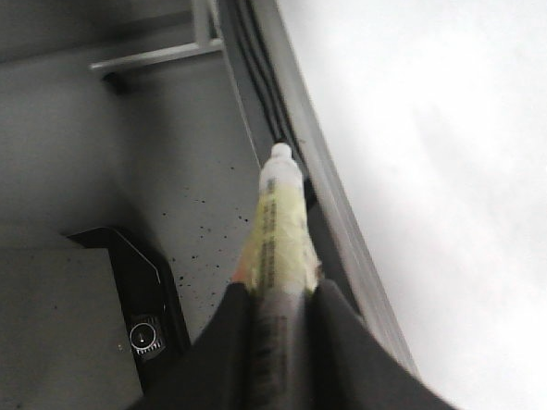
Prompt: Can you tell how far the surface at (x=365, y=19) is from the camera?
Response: About 276 millimetres from the camera.

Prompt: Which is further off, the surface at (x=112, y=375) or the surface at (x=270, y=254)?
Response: That would be the surface at (x=112, y=375).

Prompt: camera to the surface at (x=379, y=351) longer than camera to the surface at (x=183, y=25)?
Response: no

